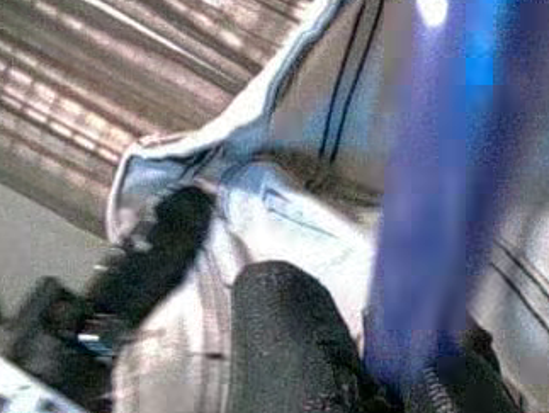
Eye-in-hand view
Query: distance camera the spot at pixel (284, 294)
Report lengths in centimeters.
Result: 7.9 cm, roughly.
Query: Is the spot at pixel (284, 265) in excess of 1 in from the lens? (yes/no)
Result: yes
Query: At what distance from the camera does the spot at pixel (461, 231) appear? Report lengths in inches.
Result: That's 2.7 in.
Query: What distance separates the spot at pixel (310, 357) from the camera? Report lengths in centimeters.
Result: About 6.9 cm from the camera.
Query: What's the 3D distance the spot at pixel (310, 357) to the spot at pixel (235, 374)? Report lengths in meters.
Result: Around 0.009 m, point to point.
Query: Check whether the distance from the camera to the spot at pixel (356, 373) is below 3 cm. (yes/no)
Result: no
